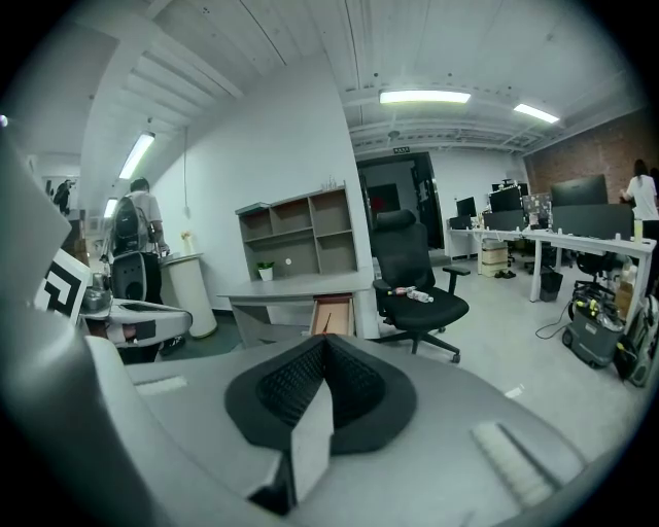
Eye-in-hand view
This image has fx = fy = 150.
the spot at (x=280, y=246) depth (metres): 1.219
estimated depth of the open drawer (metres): 0.769
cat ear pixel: can't see any cat ear
